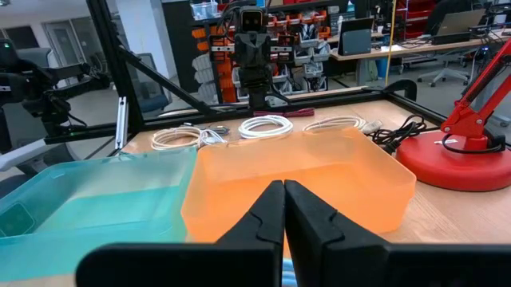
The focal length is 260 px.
forward gap from the gripper tips along the gripper's pointing direction to the orange tray seen at (330, 159) = 319mm
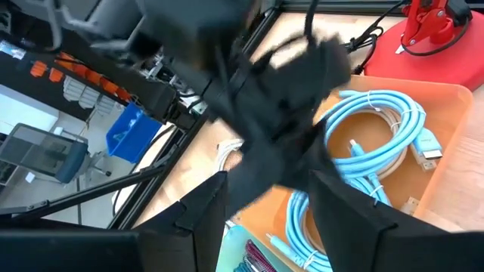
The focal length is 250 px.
forward gap from the gripper tips along the gripper's pointing direction to the orange tray seen at (444, 99) = 175mm
